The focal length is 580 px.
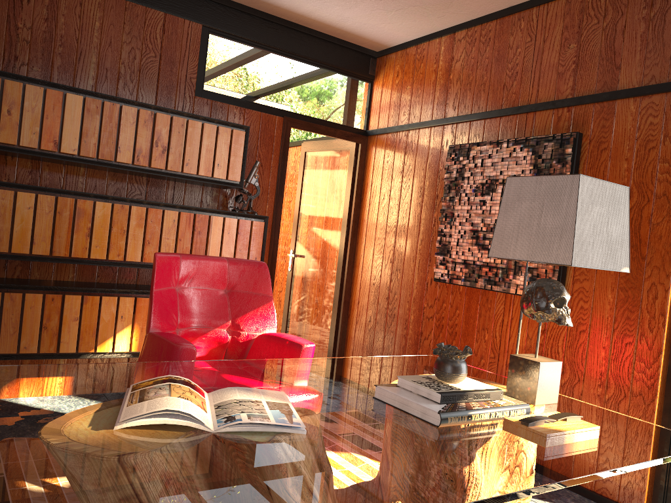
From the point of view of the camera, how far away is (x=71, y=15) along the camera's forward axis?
10.8 feet

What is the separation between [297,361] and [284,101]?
8.12 ft

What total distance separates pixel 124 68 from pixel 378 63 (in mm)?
1910

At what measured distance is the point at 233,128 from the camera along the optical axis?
3.58m

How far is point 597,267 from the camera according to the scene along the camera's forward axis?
177 centimetres

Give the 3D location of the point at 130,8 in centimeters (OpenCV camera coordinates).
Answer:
(-122, -145, 346)

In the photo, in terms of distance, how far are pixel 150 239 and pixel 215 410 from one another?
6.86ft

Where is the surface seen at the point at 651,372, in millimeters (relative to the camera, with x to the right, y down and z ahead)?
(1414, 541, 2599)

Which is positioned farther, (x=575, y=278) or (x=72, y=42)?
(x=72, y=42)

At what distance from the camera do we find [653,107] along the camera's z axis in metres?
2.69

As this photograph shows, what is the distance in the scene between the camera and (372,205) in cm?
439

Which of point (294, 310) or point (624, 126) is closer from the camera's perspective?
point (624, 126)

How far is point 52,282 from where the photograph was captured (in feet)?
10.6

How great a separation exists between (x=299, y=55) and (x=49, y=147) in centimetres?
187

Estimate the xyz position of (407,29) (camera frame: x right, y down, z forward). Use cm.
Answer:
(49, -151, 394)

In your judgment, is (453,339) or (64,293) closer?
(64,293)

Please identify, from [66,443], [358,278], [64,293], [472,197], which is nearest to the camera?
[66,443]

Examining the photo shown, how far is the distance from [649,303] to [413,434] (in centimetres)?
173

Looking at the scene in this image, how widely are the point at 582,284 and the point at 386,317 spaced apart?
1.54 meters

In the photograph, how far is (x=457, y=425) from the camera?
5.08ft

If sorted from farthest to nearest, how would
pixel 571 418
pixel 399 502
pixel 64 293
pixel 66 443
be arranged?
pixel 64 293 > pixel 571 418 > pixel 66 443 > pixel 399 502

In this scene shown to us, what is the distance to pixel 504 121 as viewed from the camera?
3404mm

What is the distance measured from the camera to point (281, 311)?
540cm
